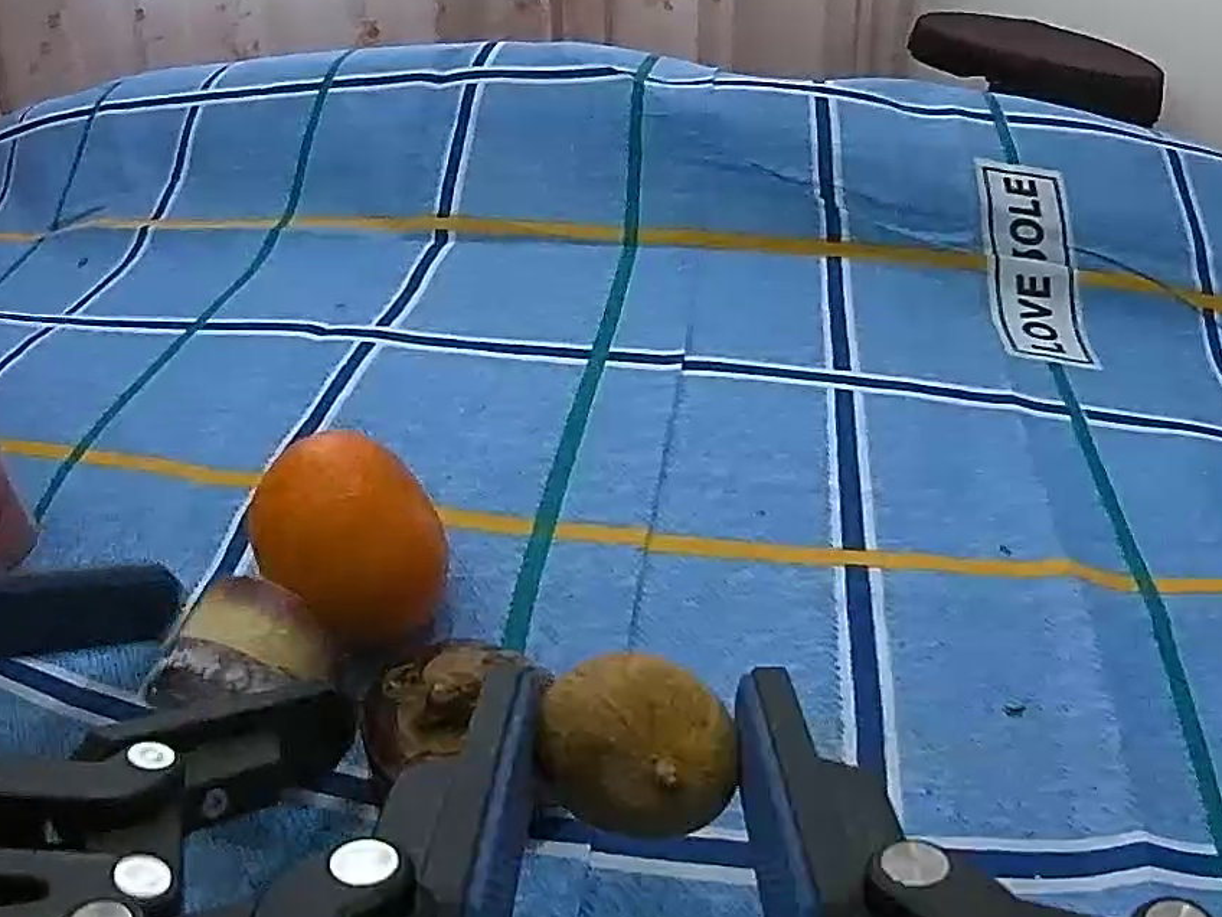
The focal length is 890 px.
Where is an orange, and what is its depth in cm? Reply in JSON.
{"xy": [349, 537], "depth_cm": 16.5}
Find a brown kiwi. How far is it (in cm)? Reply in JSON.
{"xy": [637, 744], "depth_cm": 11.0}
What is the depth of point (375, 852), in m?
0.08
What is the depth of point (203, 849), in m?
0.14
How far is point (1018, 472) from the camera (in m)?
0.23
